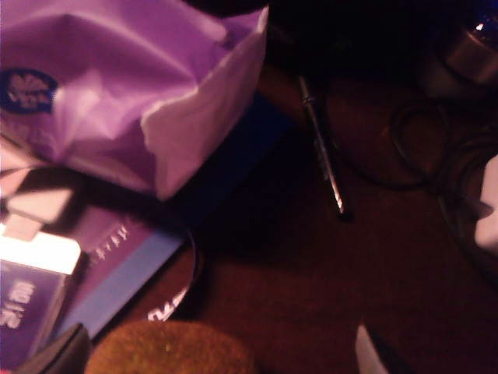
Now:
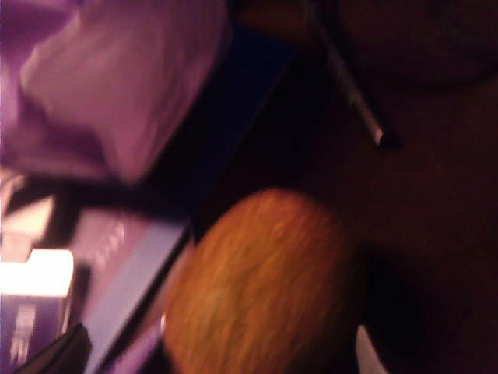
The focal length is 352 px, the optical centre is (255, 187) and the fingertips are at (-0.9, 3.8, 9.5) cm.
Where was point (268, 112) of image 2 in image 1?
[263, 166]
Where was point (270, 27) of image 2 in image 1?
[275, 101]
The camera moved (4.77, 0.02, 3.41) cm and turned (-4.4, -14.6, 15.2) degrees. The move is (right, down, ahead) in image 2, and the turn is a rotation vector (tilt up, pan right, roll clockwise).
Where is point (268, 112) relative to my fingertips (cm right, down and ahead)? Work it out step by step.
In image 1: (263, 166)
Lens distortion: small
Corrected for the turn = (263, 166) rotated by (4.4, 14.6, -15.2) degrees = (345, 124)
Parallax in x = 345 − 268 = 77 px
Pixels from centre = 345 − 255 = 90 px
Depth = (focal length × move right − pixels from centre × move ahead) ÷ parallax = (352 × 4.77 − 90 × 3.41) ÷ 77 = (1679.04 − 306.9) ÷ 77 = 1372.14 ÷ 77 = 17.8 cm
Right of the camera = (x − centre x) × depth ÷ focal length = (268 − 255) × 17.8 ÷ 352 = 0.7 cm
Down from the camera = (y − centre y) × depth ÷ focal length = (112 − 187) × 17.8 ÷ 352 = -3.8 cm
Offset = (right, down, depth) − fingertips = (0.7, -3.8, 17.8) − (-0.9, 3.8, 9.5) = (1.6, -7.6, 8.3) cm
Between the fingers? no
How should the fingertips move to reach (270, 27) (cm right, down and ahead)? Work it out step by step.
In image 1: (275, 101)
Lens distortion: small
Corrected for the turn = (275, 101) rotated by (4.4, 14.6, -15.2) degrees = (340, 53)
Parallax in x = 340 − 270 = 70 px
Pixels from centre = 340 − 255 = 85 px
Depth = (focal length × move right − pixels from centre × move ahead) ÷ parallax = (352 × 4.77 − 85 × 3.41) ÷ 70 = (1679.04 − 289.85) ÷ 70 = 1389.19 ÷ 70 = 19.8 cm
Right of the camera = (x − centre x) × depth ÷ focal length = (270 − 255) × 19.8 ÷ 352 = 0.8 cm
Down from the camera = (y − centre y) × depth ÷ focal length = (27 − 187) × 19.8 ÷ 352 = -9.0 cm
Offset = (right, down, depth) − fingertips = (0.8, -9.0, 19.8) − (-0.9, 3.8, 9.5) = (1.7, -12.8, 10.3) cm
Between the fingers? no
